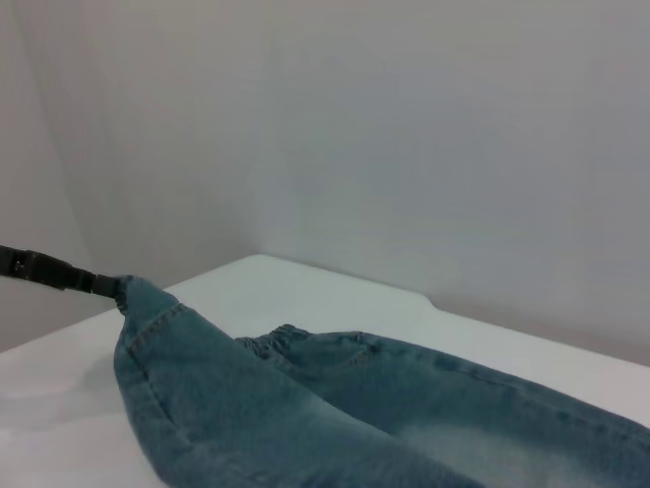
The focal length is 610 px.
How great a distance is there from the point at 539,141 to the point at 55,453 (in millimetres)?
508

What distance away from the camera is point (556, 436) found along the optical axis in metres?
0.46

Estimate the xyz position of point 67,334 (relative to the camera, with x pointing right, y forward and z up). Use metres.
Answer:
(-0.343, 0.806, -0.116)

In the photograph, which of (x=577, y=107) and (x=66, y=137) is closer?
(x=577, y=107)

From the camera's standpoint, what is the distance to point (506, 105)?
1.873 ft

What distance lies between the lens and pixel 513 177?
0.59 m

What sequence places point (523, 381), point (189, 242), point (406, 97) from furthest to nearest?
point (189, 242)
point (406, 97)
point (523, 381)

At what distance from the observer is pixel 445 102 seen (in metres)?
0.62

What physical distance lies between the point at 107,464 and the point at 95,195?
3.118 feet

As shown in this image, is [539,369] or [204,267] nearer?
[539,369]

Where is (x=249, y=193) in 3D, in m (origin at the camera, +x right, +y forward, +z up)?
(-0.125, 0.926, 0.079)

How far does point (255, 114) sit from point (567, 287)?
0.48 meters

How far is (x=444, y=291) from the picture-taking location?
2.307 ft

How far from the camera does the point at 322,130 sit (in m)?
0.76

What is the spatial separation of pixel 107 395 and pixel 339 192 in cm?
35.7

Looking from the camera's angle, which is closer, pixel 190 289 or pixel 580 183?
pixel 580 183

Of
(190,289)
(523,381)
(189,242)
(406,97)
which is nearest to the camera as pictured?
(523,381)

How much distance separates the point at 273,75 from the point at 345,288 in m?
0.29

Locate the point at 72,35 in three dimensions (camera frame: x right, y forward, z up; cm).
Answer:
(-48.9, 117.1, 39.8)

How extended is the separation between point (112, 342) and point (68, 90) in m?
0.72

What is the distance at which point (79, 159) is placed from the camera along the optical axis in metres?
1.35

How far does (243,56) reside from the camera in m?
0.83

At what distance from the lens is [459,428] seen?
485 mm
